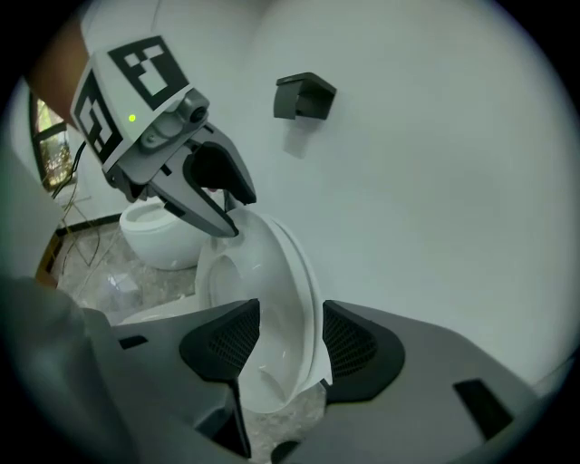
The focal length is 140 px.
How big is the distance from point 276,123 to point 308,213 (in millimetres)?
436

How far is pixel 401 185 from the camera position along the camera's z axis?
224 mm

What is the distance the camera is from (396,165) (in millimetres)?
222

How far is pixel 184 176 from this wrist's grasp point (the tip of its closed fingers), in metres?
0.135

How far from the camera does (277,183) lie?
1.858 feet

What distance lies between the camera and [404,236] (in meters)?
0.237

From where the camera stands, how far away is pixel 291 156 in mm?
469

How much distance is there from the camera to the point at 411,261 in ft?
0.753

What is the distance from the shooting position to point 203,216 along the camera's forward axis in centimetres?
11.2

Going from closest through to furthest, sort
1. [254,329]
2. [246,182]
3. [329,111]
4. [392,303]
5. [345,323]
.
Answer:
[345,323] < [254,329] < [246,182] < [392,303] < [329,111]

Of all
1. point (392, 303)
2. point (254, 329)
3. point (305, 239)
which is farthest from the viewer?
point (305, 239)

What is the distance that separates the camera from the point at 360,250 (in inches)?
12.86

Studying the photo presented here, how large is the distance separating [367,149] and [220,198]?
0.758 meters

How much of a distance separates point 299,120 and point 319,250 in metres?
0.465

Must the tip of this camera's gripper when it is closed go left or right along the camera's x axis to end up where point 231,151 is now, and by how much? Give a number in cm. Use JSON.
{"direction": "left", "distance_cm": 6.1}

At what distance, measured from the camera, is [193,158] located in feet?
0.333

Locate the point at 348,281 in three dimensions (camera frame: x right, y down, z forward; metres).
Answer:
(0.163, 0.134, 0.367)

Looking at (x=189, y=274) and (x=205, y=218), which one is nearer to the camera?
(x=205, y=218)

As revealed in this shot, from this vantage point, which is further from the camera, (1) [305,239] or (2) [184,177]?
(1) [305,239]

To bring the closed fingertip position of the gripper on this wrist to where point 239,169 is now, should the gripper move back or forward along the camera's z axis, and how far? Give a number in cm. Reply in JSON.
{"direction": "forward", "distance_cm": 3.8}

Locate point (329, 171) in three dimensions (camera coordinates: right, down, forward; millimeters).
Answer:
(106, -179, 358)

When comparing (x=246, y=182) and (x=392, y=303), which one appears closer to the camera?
(x=246, y=182)

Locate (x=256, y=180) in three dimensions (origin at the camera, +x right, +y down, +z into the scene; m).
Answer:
(-0.195, -0.303, 0.719)

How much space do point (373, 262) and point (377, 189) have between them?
17.1 cm

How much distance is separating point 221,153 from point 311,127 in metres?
0.381

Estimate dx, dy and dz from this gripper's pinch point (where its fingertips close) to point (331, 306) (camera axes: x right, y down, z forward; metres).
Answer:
(0.032, -0.007, -0.027)

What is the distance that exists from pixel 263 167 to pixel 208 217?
24.69 inches
